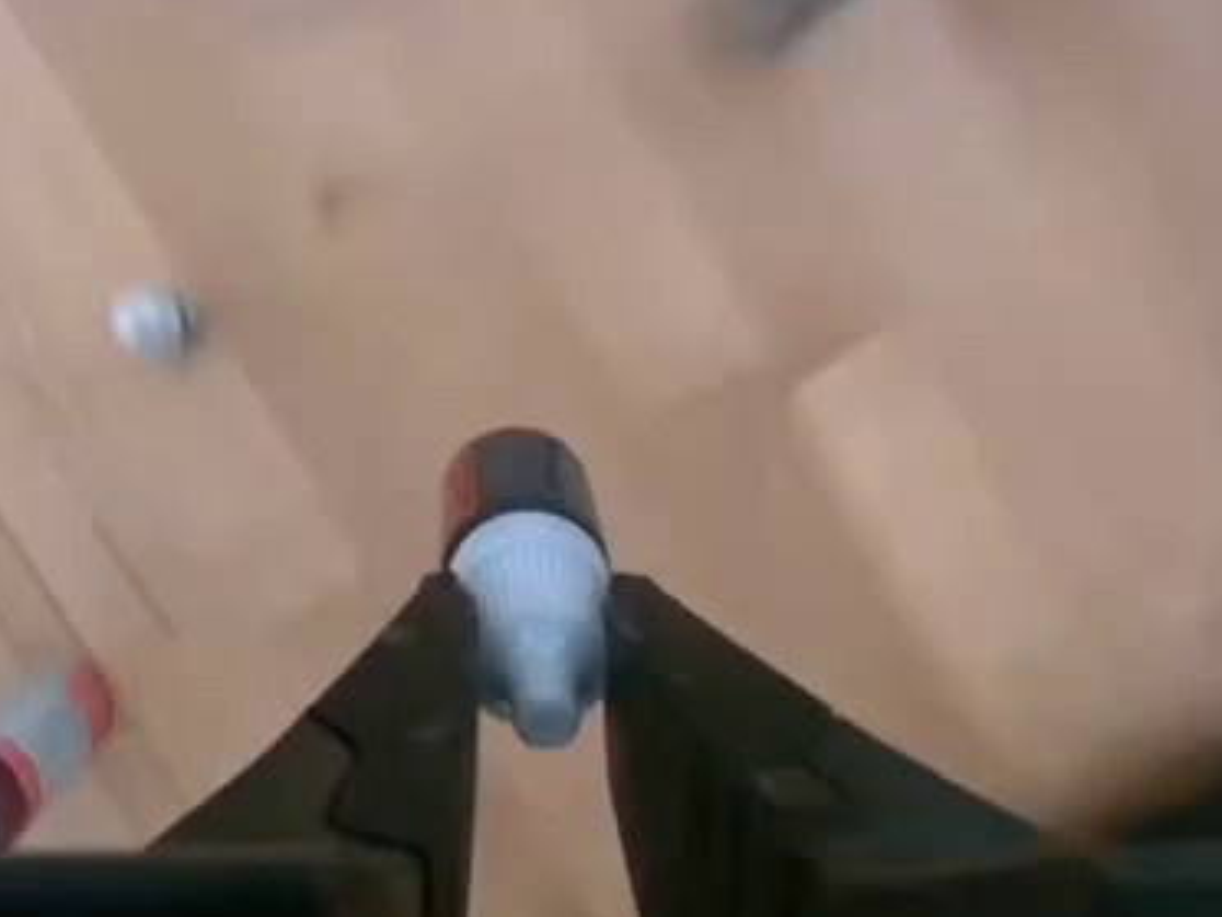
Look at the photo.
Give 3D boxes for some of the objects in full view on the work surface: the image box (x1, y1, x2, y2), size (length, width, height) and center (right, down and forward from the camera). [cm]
small white cap: [108, 289, 197, 368]; [2.7, 2.1, 2.4]; [-14.1, -4.3, 31.6] cm

